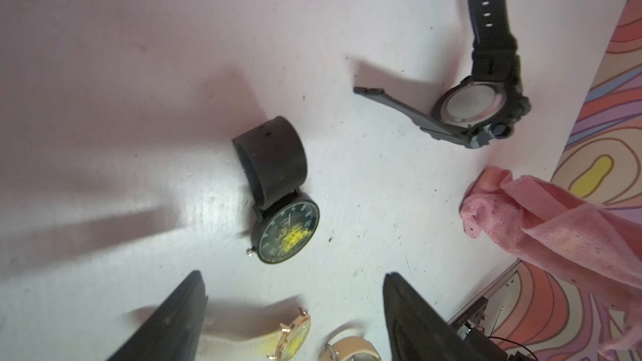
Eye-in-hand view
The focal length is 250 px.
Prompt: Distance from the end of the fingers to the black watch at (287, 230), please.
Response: 3.6 cm

